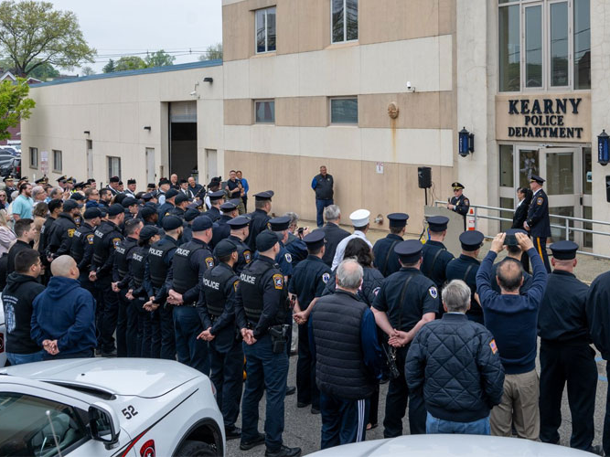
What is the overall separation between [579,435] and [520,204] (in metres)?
8.83

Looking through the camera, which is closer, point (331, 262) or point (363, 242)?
point (363, 242)

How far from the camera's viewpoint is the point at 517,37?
18.3m

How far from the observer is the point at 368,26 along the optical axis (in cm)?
2194

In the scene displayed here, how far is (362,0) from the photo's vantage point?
2205cm

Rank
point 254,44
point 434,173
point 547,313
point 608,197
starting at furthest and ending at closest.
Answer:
point 254,44
point 434,173
point 608,197
point 547,313

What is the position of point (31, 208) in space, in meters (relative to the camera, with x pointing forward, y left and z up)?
(17.03, 5.80, 0.42)

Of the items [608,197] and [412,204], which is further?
[412,204]

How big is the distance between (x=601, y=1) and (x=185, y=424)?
13766 millimetres

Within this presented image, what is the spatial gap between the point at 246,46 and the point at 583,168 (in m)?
13.5

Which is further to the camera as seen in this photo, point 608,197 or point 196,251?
point 608,197

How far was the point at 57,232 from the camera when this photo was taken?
12320mm

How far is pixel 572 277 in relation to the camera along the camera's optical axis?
6.75 meters

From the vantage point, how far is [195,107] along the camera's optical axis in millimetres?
30799

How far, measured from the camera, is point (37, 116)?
4669cm

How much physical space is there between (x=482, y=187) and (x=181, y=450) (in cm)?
1467

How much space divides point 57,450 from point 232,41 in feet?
80.2

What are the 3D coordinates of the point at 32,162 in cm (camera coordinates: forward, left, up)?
(4748, 1613, 393)

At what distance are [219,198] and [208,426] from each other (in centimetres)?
776

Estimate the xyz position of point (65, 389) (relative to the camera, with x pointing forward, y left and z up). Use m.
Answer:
(4.90, 1.46, -0.99)

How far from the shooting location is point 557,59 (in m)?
17.4

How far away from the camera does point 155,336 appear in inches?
387

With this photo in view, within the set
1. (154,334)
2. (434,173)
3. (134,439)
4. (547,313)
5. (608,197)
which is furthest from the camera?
(434,173)
